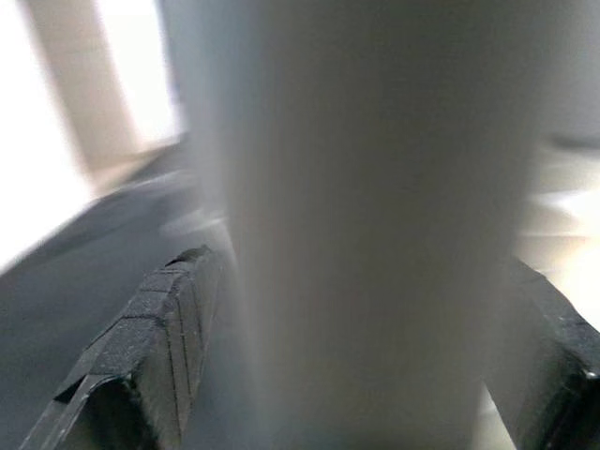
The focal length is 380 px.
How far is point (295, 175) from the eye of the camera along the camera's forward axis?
75 mm

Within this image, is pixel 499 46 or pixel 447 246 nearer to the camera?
pixel 499 46

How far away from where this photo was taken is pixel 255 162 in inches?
2.85

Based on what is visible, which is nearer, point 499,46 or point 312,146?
point 499,46

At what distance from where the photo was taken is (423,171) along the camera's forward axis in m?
0.056

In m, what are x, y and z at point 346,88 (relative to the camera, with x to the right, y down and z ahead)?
(0.007, -0.020, 0.056)

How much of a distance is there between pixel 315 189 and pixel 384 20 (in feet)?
0.110

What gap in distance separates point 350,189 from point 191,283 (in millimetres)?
39

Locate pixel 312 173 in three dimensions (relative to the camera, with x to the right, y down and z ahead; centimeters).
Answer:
(0.2, -1.0, 7.7)

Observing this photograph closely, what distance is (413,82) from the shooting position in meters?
0.052

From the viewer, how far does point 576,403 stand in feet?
0.200

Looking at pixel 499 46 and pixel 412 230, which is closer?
pixel 499 46

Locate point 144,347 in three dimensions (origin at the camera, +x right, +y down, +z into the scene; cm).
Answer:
(-2.6, 2.1, 6.3)

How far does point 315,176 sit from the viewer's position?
77mm

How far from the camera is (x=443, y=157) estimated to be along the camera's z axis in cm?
5.6

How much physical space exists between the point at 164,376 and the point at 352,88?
59mm

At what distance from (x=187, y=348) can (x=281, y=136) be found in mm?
48

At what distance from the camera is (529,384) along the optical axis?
0.071m

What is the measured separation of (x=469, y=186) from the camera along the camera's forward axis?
0.060 m

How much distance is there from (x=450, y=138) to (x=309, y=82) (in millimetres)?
22
